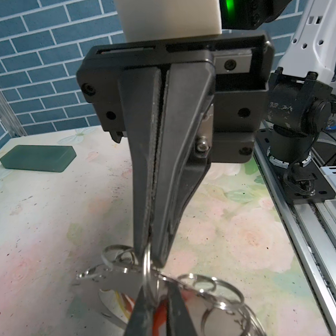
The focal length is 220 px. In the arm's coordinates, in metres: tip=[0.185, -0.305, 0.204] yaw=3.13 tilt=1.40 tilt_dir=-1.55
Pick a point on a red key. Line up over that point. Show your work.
Red key: at (159, 317)
Where the gripper would land: (155, 294)
Gap right in the image ≈ 0.002 m
Gap up in the image ≈ -0.011 m
Image right, in the arm's axes = (cos(yaw), sin(yaw)) = (cos(3.13), sin(3.13)) = (-1.000, 0.012)
Image up, in the arm's axes = (-sin(yaw), cos(yaw)) = (-0.012, -1.000)
Move = gap right × image right + gap up × image up = 0.002 × (-1.000, 0.012) + (-0.011) × (-0.012, -1.000) = (-0.002, 0.011) m
Goal = tip + move = (0.185, -0.305) + (-0.002, 0.011) = (0.183, -0.294) m
Length of the move = √((-0.002)² + 0.011²) = 0.011 m
Already lined up (within 0.02 m)? 0.011 < 0.02, so yes
